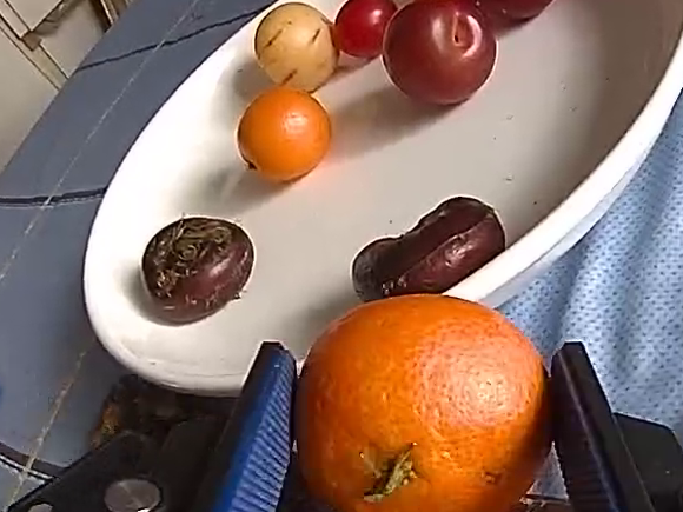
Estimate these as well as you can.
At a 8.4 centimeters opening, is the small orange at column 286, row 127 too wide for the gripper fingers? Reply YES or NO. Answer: NO.
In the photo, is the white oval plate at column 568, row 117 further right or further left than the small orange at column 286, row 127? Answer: Right.
